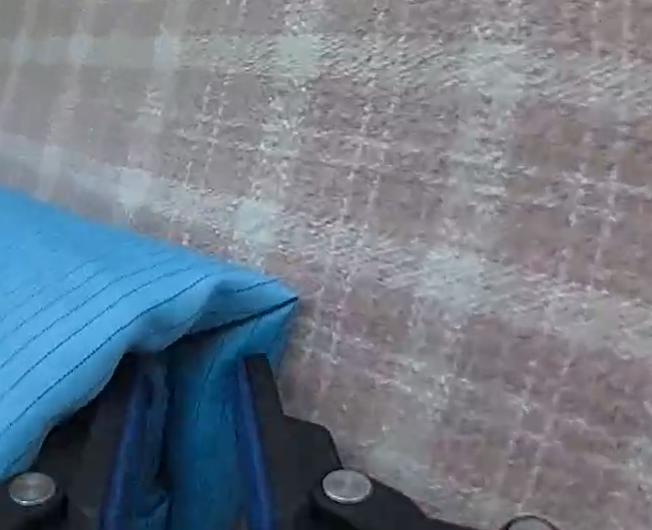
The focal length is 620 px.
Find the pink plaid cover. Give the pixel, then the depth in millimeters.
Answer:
(536, 41), 119 millimeters

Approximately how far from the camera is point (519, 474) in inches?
4.53

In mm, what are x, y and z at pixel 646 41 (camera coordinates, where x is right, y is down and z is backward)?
(66, -41, -106)

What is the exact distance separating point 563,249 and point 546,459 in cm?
4.0

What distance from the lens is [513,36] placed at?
122 millimetres

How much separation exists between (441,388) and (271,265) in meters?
0.054

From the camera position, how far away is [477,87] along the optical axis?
0.127 meters

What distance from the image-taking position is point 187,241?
6.76 inches

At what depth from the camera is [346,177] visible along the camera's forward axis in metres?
0.144

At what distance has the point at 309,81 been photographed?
0.152 meters

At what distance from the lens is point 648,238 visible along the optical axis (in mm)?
105

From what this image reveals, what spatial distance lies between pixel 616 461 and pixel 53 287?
116mm

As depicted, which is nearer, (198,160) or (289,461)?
(289,461)

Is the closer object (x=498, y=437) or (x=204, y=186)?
(x=498, y=437)

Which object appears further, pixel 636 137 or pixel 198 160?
pixel 198 160

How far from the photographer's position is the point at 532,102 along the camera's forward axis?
0.393 feet

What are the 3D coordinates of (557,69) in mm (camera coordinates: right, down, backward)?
(49, -38, -117)

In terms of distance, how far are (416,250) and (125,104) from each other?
117mm
